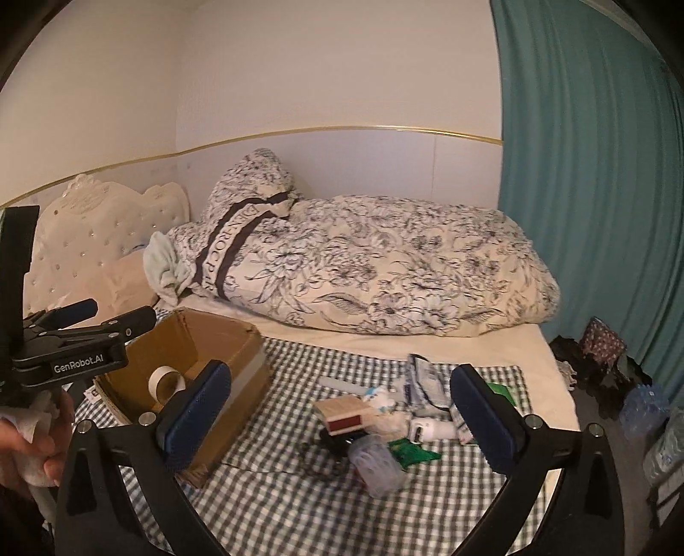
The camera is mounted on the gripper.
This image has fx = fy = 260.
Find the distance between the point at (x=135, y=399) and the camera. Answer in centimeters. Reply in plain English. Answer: Roughly 37.0cm from the viewpoint.
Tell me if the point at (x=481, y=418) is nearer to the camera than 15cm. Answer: yep
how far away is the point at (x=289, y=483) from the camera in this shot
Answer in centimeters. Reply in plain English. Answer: Maybe 31.7cm.
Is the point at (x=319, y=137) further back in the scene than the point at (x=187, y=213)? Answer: nope
